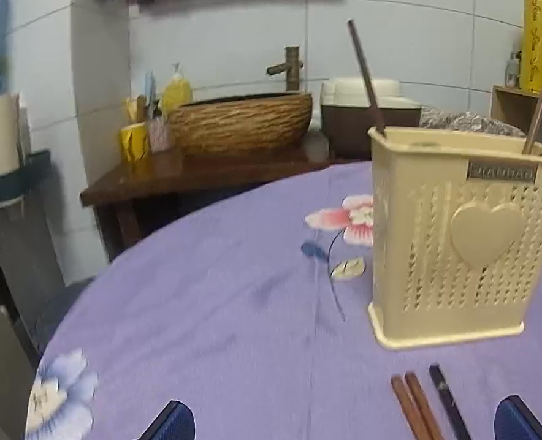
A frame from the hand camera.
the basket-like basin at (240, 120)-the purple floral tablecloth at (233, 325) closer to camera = purple floral tablecloth
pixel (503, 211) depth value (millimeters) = 210
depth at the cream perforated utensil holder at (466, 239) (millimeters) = 220
